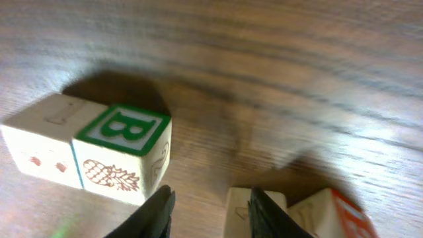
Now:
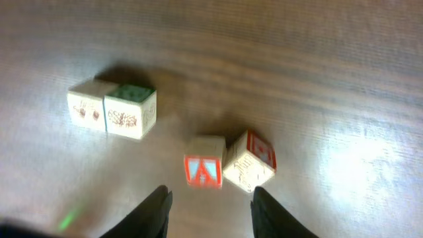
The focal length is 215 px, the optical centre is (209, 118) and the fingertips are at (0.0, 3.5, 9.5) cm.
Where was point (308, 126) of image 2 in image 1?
out of view
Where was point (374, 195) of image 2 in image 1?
out of view
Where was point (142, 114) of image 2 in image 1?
[147, 171]
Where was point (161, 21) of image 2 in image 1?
out of view
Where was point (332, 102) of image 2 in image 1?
out of view
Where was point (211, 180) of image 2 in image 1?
out of view
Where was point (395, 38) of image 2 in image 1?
out of view
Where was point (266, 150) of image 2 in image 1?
[363, 225]
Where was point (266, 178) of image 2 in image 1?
out of view
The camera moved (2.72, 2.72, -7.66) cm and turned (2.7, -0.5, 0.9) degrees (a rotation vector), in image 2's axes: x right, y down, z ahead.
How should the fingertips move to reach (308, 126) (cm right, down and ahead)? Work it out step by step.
Same point in image 1: out of view, so can't triangulate
Estimated depth ≈ 16.6 cm
Right of the camera = (x − centre x) × depth ÷ focal length = (308 − 209) × 16.6 ÷ 215 = 7.6 cm
Down from the camera = (y − centre y) × depth ÷ focal length = (126 − 118) × 16.6 ÷ 215 = 0.6 cm
Offset = (right, down, depth) − fingertips = (7.6, 0.6, 16.6) − (0.0, 3.5, 9.5) = (7.6, -2.9, 7.1) cm
Between the fingers? no
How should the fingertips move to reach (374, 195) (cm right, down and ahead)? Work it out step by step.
Same point in image 1: out of view, so can't triangulate
Estimated depth ≈ 18.3 cm
Right of the camera ≈ 14.2 cm
Down from the camera ≈ 6.7 cm
Offset = (right, down, depth) − fingertips = (14.2, 6.7, 18.3) − (0.0, 3.5, 9.5) = (14.2, 3.2, 8.8) cm
Between the fingers? no
